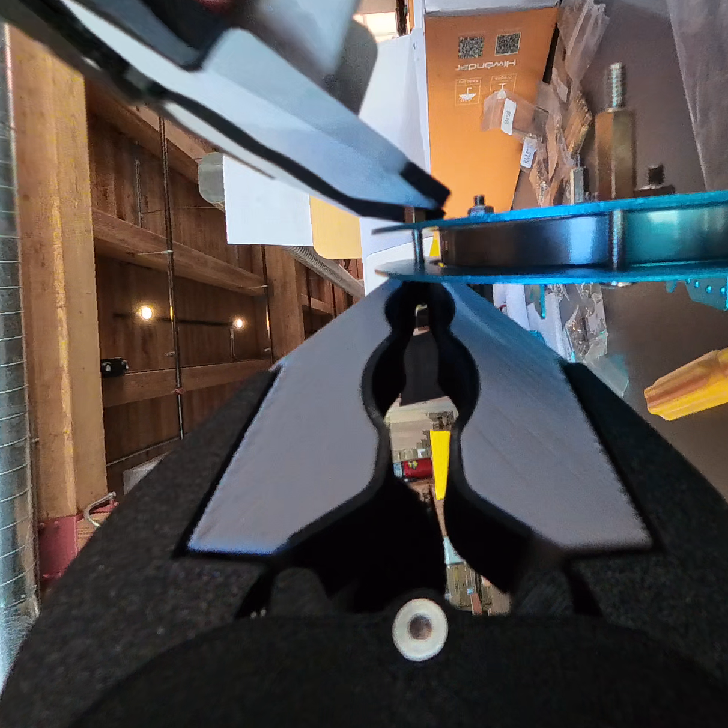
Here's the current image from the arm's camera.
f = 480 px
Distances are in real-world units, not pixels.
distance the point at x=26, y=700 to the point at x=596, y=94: 12.0 in
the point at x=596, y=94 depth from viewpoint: 9.4 in
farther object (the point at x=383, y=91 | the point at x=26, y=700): The point at x=383, y=91
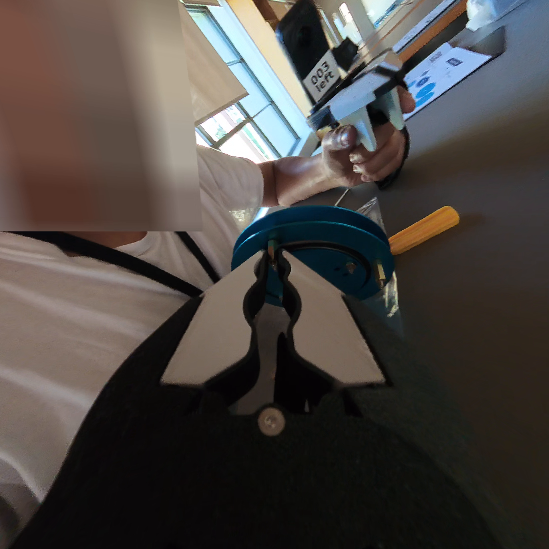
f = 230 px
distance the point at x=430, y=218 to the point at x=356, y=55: 150.0 in
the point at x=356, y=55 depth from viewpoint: 110.7 in
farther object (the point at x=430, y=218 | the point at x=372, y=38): The point at x=372, y=38
